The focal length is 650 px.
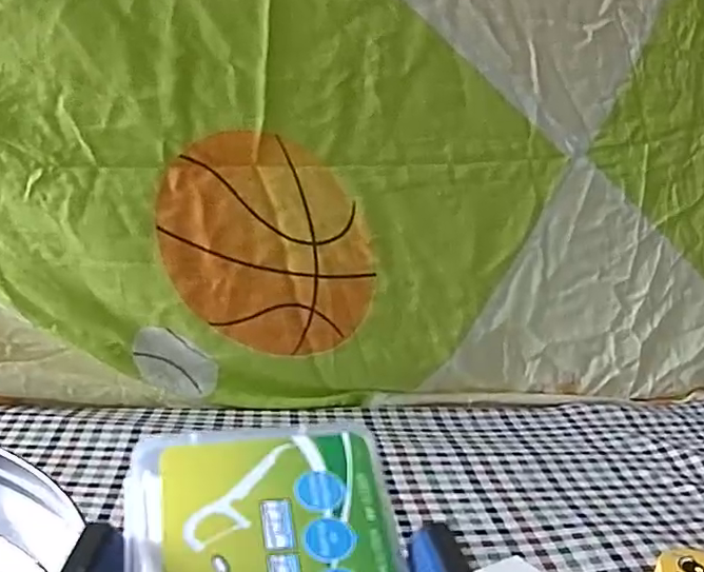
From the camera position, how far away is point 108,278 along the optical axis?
0.418m

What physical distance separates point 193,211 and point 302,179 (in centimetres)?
7.6

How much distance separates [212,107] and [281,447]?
33.0 centimetres

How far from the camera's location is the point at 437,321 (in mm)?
478

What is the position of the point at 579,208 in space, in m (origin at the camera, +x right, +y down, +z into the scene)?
(0.180, -0.065, 0.487)

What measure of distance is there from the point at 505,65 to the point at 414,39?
7.2cm

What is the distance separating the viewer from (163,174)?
1.342ft

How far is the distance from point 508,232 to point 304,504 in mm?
392

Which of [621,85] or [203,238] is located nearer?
[203,238]

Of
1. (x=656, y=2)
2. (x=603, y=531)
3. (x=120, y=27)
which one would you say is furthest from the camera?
(x=656, y=2)

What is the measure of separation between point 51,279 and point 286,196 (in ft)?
0.568

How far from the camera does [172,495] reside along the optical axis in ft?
0.366

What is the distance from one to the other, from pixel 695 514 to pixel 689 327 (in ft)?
0.739

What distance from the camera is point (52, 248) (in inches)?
15.90

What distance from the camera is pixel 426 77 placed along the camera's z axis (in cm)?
43.9

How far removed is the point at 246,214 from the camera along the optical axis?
42.7 cm

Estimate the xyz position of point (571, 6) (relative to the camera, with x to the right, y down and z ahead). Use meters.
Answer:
(0.177, -0.223, 0.456)

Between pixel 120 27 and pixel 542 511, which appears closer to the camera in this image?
pixel 542 511

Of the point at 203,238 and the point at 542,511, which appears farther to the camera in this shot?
the point at 203,238

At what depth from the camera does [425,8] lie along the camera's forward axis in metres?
0.431

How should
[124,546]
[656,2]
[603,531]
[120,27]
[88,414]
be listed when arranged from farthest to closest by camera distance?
[656,2]
[88,414]
[120,27]
[603,531]
[124,546]

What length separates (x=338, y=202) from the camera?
0.440 meters

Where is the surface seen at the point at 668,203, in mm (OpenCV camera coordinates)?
(273, -77, 505)
